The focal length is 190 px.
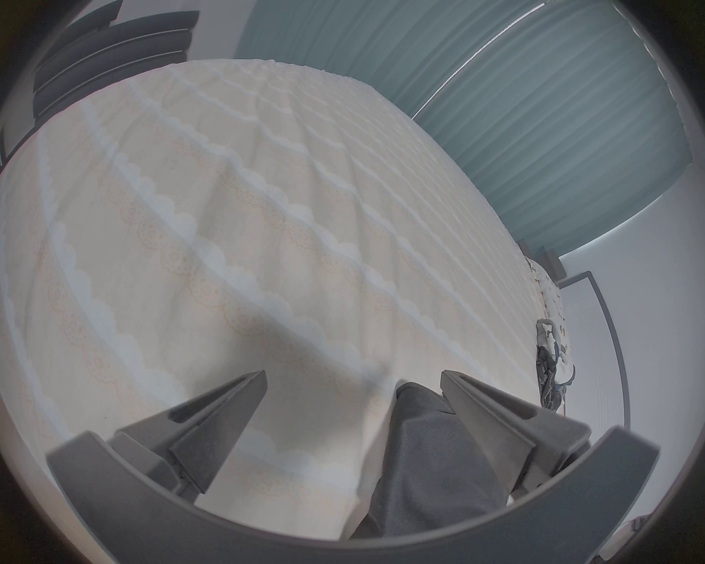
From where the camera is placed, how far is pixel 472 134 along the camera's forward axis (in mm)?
925

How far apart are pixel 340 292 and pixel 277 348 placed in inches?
2.49

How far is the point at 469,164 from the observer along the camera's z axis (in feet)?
3.540

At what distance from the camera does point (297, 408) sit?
0.324 feet

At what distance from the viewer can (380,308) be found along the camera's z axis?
0.165m

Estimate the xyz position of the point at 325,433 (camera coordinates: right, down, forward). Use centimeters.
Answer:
(-1.7, 9.5, 10.0)

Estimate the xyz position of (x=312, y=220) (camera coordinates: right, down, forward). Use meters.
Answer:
(-0.034, -0.053, 0.159)

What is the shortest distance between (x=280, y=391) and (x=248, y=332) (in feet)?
0.129

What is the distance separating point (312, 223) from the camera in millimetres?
158

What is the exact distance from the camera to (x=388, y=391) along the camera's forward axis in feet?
0.446

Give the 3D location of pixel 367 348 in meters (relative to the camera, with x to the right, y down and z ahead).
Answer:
(0.012, 0.051, 0.142)

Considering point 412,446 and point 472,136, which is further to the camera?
point 472,136

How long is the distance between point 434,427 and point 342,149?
332 mm

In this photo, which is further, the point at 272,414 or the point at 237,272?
the point at 237,272

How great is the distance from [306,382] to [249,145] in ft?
0.717

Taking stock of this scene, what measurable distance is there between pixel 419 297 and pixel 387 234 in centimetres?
8.0

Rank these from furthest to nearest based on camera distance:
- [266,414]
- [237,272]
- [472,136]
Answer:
1. [472,136]
2. [237,272]
3. [266,414]

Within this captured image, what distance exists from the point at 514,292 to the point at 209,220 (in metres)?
0.717

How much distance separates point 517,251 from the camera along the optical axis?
904 millimetres

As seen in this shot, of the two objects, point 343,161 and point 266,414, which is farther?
point 343,161

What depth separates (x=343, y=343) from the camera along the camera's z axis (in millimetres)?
132

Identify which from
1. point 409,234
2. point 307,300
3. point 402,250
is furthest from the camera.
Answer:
point 409,234

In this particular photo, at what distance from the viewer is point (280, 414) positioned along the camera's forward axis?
0.092 meters
